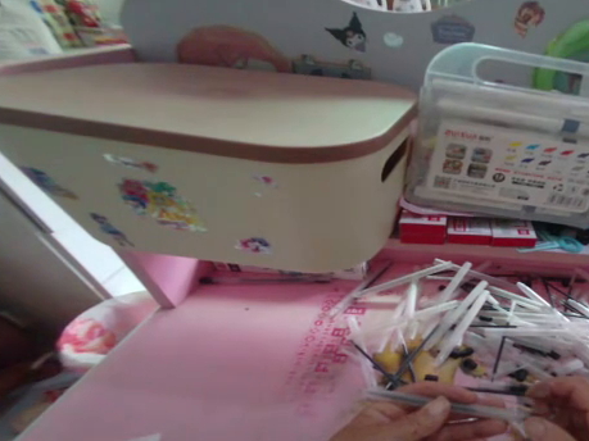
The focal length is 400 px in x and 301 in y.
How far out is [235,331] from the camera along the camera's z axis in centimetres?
46.3

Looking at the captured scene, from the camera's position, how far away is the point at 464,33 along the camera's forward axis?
296mm

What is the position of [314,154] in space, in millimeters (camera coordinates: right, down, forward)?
(12, -45, 224)

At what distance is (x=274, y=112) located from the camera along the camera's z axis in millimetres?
270

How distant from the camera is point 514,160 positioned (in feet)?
0.88

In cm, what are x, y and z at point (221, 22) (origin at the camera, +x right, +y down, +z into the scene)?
(-4.7, -20.3, 37.3)

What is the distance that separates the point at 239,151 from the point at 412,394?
241 millimetres

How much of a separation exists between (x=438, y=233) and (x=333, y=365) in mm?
203

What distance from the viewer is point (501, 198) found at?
292 mm

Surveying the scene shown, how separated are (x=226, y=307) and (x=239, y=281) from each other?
0.153 ft

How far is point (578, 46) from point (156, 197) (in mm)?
316

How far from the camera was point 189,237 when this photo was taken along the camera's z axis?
1.010ft

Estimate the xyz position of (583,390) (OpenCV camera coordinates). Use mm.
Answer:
(183, 154, 210)

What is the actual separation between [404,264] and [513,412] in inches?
11.08

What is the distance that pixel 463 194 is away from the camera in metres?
0.30

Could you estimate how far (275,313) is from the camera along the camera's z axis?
0.47 m

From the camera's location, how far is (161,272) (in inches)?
18.97
